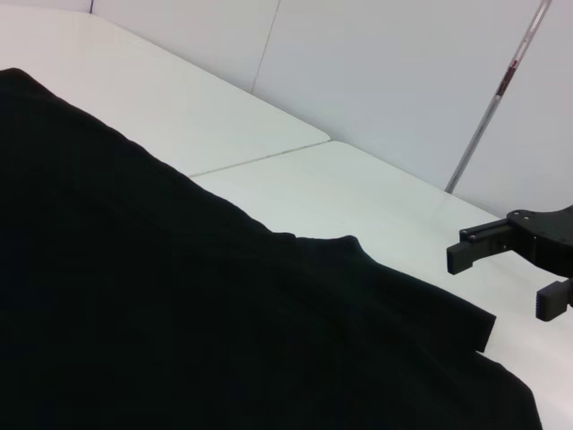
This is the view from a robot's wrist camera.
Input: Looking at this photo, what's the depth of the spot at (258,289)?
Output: 0.424 m
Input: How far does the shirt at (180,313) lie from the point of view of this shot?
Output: 0.375 m
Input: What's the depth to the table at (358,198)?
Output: 0.703 m
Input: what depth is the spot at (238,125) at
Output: 0.798 m
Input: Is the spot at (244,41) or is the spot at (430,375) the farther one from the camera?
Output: the spot at (244,41)
